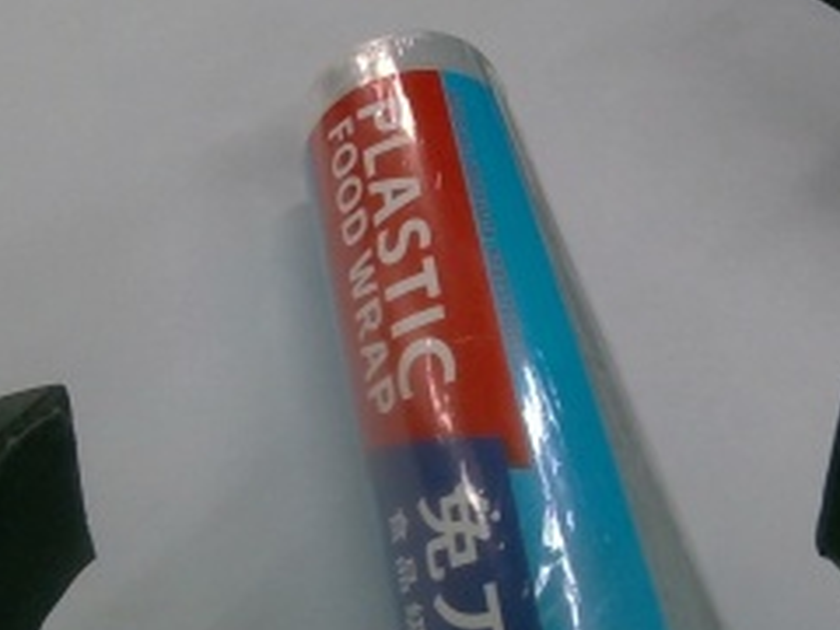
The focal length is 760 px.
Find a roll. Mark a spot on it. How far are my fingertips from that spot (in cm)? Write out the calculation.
Where the fingertips would meet: at (439, 411), depth ≈ 11.4 cm
Roll: at (491, 449), depth ≈ 13.3 cm
Ahead = object depth - fingertip depth = 13.3 - 11.4 = 1.9 cm
Right of the fingertips ≈ 1.1 cm
Down from the fingertips ≈ 0.8 cm
Straight-line distance = √(ahead² + right² + down²) = √(1.9² + 1.1² + 0.8²) = 2.3 cm
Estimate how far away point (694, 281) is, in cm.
25.6
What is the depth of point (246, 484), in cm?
17.8
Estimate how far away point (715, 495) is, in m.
0.208
